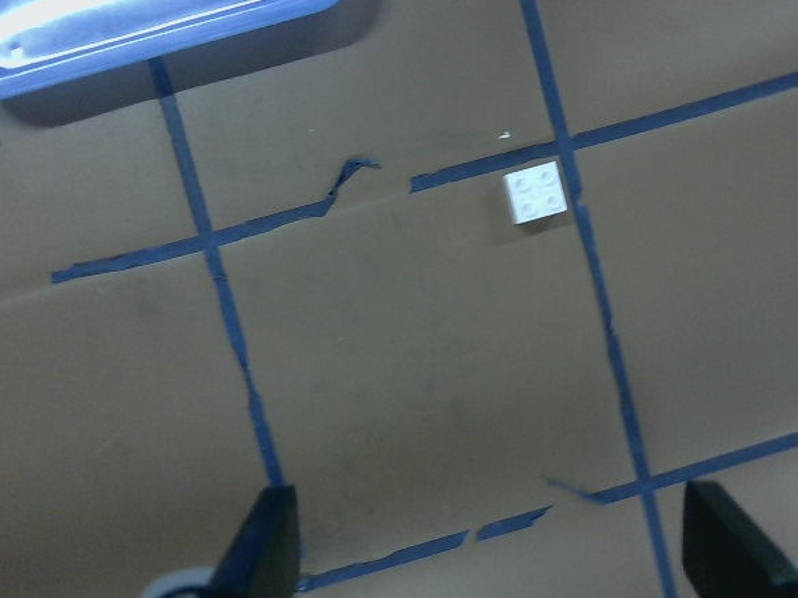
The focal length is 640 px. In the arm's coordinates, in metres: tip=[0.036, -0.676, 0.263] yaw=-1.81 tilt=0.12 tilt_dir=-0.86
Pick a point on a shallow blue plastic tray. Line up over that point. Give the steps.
Shallow blue plastic tray: pixel (86, 7)
Where the gripper would land: (431, 353)
Error right in the picture ≈ -0.211 m
Error up in the picture ≈ 0.225 m
Picture right, in the arm's axes = (cos(yaw), sin(yaw)) = (cos(-1.81), sin(-1.81)) = (-0.237, -0.972)
Picture up, in the arm's axes = (-sin(yaw), cos(yaw)) = (0.972, -0.237)
Move = error right * picture right + error up * picture up = -0.211 * (-0.237, -0.972) + 0.225 * (0.972, -0.237) = (0.269, 0.152) m
New position = tip + move = (0.036, -0.676) + (0.269, 0.152) = (0.305, -0.524) m
Length of the move = sqrt(0.269^2 + 0.152^2) = 0.309 m
Lined up before moving (within 0.02 m)? 0.309 >= 0.02, so no
